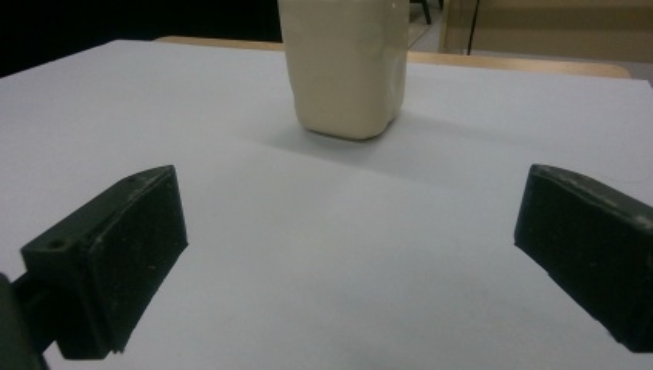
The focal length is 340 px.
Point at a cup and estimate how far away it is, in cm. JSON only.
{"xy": [345, 65], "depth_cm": 23.7}
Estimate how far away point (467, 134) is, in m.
0.271
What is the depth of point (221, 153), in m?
0.286
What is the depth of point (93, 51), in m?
0.597
